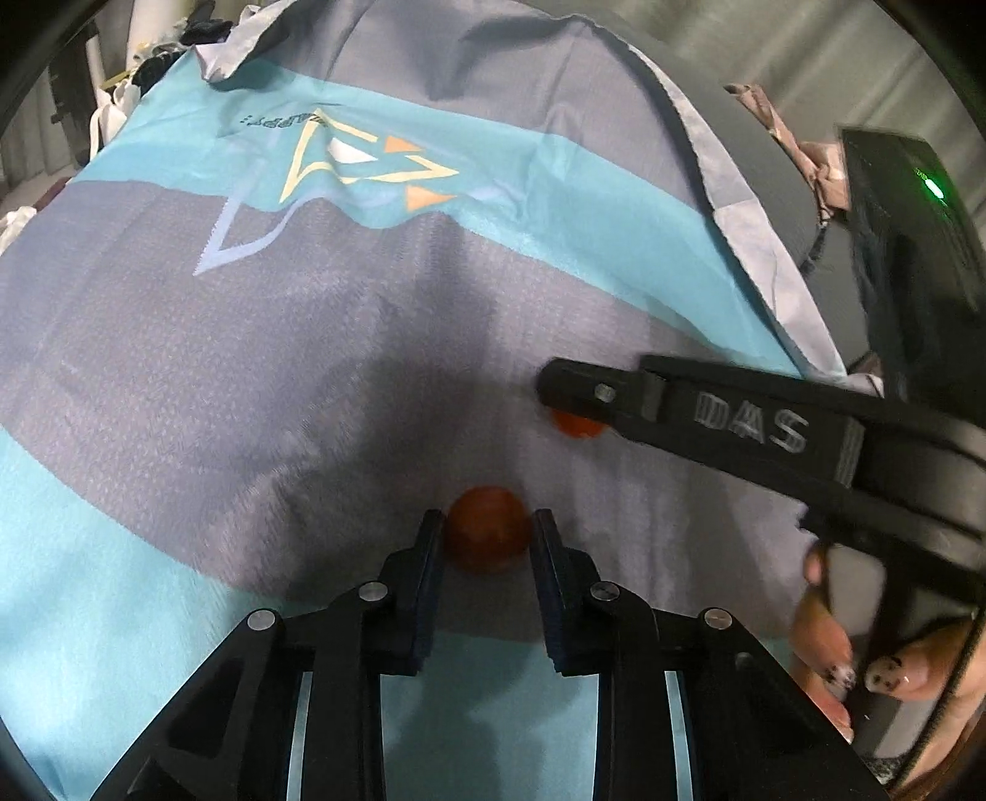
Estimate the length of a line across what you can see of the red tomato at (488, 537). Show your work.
Physical span: about 2.8 cm
Edges: (488, 486), (488, 573)
Span in pixels = 573 - 486 = 87 px
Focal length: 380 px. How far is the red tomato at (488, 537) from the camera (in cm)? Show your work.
Distance = focal length * physical span / span in pixels = 380 * 2.8 / 87 = 12.2 cm
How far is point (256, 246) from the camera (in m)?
0.143
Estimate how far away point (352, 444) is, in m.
0.103
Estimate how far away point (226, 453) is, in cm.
9.4
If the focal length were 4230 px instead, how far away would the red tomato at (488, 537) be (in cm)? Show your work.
Distance = focal length * physical span / span in pixels = 4230 * 2.8 / 87 = 136.1 cm
